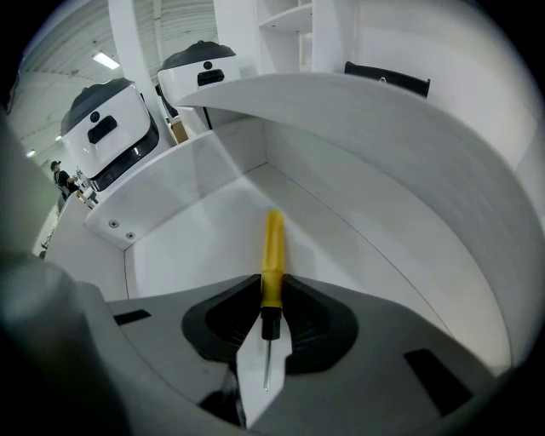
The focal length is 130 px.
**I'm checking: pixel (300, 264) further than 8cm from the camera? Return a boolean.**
True

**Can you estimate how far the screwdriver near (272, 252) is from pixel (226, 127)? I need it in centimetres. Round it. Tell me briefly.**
About 15cm apart.

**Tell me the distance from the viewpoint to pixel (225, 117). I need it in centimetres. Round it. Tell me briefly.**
The depth is 13cm.

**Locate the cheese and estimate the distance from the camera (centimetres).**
The camera can't see the cheese from here.

